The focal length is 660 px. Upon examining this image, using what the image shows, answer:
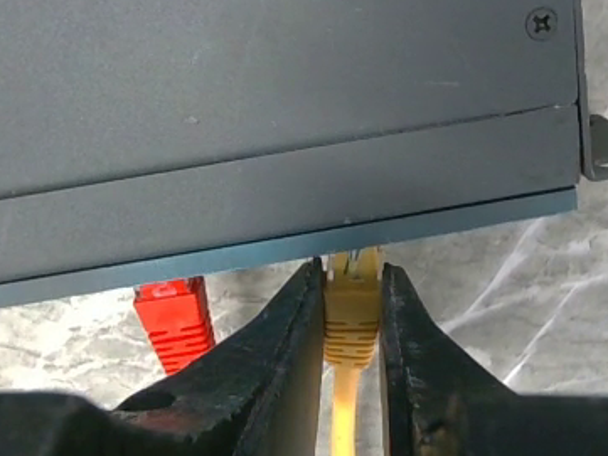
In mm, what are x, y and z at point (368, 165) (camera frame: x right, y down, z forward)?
(11, -11, 115)

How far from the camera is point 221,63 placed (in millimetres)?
110

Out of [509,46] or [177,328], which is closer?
[509,46]

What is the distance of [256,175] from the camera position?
0.382 feet

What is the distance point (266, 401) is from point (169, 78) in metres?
0.059

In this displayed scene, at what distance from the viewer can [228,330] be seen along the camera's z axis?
17.5cm

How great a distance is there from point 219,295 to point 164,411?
0.101 m

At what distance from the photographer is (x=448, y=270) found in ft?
0.552

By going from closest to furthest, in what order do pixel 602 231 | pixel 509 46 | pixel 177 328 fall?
pixel 509 46 < pixel 177 328 < pixel 602 231

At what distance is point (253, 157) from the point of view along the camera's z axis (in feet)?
0.380

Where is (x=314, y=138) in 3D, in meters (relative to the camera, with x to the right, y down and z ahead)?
(0.002, -0.015, 0.114)

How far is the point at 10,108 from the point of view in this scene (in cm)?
11.4

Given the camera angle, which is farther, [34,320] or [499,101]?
[34,320]

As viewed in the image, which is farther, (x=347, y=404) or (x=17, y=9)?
(x=347, y=404)

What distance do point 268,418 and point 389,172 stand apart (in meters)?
0.054

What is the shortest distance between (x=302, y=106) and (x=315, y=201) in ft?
0.056

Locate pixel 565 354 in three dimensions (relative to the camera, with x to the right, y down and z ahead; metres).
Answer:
(0.071, 0.035, 0.176)

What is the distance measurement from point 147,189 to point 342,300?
0.160 ft

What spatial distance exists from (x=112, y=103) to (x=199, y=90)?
0.58 inches

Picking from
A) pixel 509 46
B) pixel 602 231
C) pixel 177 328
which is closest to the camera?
pixel 509 46

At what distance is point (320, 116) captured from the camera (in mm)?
113

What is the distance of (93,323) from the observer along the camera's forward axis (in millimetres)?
176

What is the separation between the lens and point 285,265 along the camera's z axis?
6.63 inches
